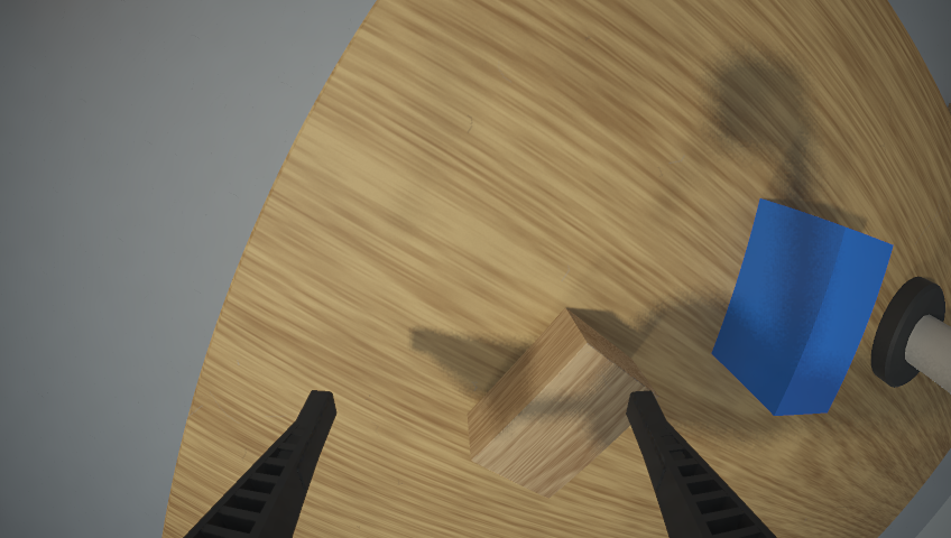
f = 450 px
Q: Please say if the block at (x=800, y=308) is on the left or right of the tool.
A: Right.
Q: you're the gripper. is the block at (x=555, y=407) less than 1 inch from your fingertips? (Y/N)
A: N.
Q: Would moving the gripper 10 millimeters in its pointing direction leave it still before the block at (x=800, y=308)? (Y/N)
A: Y.
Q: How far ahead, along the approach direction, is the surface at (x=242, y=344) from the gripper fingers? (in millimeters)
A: 57 millimeters.
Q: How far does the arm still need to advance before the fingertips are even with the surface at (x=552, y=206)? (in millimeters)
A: 72 millimeters.
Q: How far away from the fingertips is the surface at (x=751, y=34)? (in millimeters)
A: 217 millimeters.
